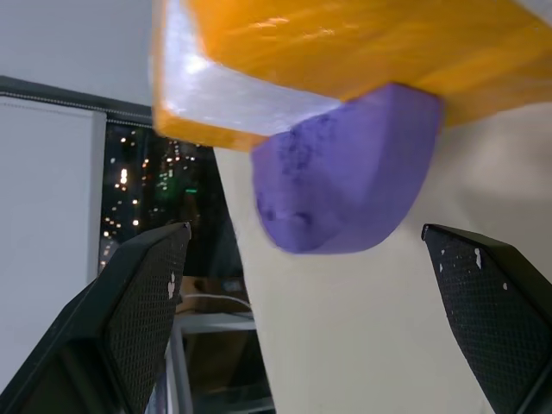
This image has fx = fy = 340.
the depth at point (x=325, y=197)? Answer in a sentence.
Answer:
From the look of it, point (x=325, y=197) is 0.12 metres from the camera.
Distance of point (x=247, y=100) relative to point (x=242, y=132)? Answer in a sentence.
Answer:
In the real scene, point (x=242, y=132) and point (x=247, y=100) are separated by 0.04 metres, point to point.
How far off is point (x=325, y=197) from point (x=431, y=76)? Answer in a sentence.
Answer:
The direct distance between point (x=431, y=76) and point (x=325, y=197) works out to 0.05 metres.
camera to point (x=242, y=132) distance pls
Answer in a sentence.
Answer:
The camera's distance to point (x=242, y=132) comes out to 0.16 metres.
